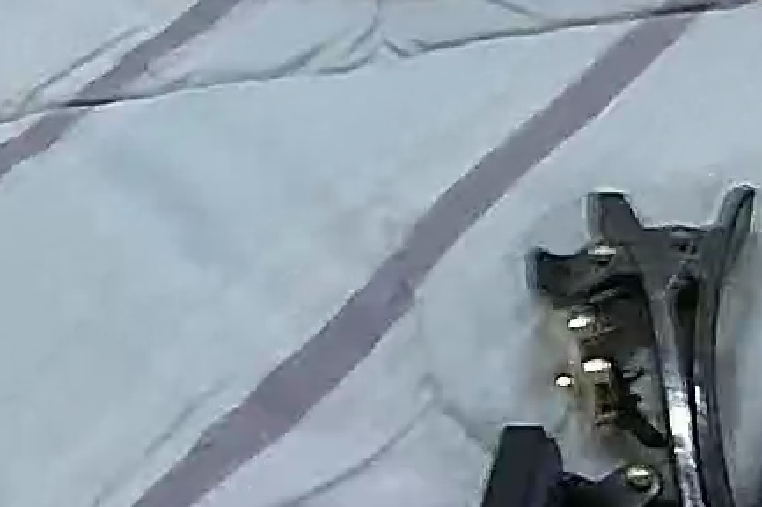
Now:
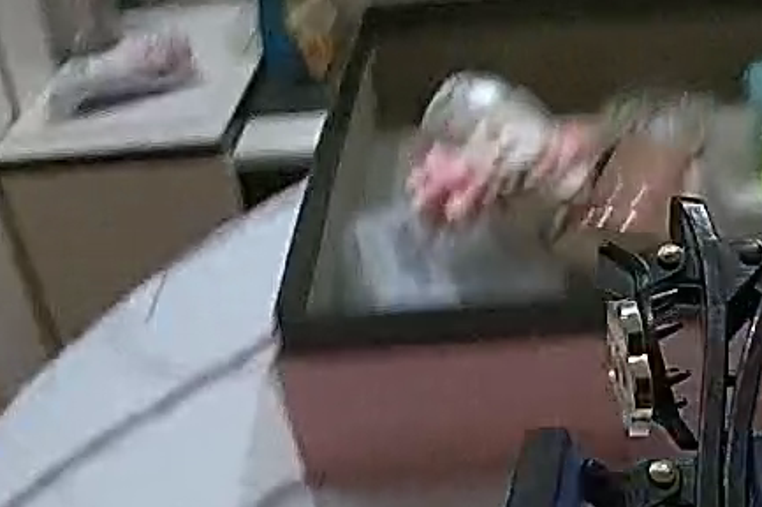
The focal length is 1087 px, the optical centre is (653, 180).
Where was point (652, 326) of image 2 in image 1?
moved
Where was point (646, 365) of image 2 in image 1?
moved
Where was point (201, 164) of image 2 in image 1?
out of view
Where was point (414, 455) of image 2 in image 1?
out of view
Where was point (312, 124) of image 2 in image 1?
out of view
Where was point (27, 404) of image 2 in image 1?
out of view
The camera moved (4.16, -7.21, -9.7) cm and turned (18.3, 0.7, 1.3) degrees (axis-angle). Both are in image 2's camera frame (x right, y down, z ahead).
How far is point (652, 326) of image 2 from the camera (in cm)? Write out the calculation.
In image 1: it moved, so can't triangulate
Estimated depth: about 13.1 cm
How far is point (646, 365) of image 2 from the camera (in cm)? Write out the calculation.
In image 1: it moved, so can't triangulate
Estimated depth: about 12.9 cm
